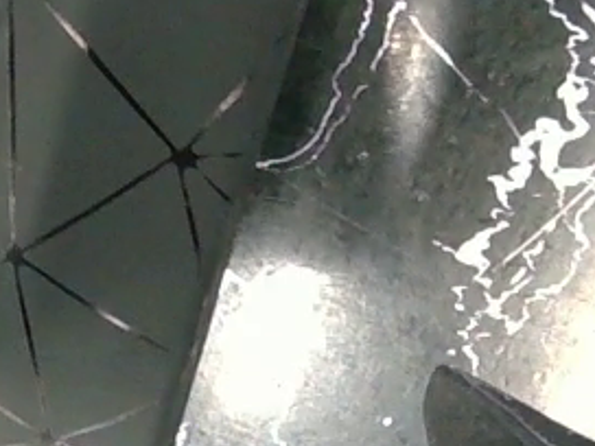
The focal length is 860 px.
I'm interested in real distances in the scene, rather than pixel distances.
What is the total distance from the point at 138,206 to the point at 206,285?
0.064ft

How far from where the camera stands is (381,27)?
164mm

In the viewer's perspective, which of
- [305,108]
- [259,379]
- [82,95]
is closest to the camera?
[82,95]

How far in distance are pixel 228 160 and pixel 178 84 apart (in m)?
0.015

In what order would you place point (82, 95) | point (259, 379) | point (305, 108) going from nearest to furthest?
point (82, 95) → point (305, 108) → point (259, 379)

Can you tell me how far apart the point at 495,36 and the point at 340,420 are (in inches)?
3.46

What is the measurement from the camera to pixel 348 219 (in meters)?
0.177

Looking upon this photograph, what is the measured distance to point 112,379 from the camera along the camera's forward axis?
15.2 centimetres

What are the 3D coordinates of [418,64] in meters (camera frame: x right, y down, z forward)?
(0.022, -0.029, 0.166)

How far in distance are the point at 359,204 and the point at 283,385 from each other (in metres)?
0.045

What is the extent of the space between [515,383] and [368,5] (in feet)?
0.284

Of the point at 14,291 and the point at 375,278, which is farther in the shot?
the point at 375,278

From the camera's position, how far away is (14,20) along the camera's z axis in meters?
0.132

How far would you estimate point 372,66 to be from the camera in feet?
0.545

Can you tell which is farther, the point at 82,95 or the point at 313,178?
the point at 313,178

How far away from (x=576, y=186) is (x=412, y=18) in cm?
4.6

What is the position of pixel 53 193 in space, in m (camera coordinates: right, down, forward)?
(-0.040, -0.005, 0.139)

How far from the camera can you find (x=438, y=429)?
146mm

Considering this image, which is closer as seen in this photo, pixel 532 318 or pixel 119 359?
pixel 119 359

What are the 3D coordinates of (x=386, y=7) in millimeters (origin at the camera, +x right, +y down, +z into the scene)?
(16, -39, 162)

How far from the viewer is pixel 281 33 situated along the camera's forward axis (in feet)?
0.448

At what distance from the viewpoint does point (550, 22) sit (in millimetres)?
164

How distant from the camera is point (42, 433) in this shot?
156mm
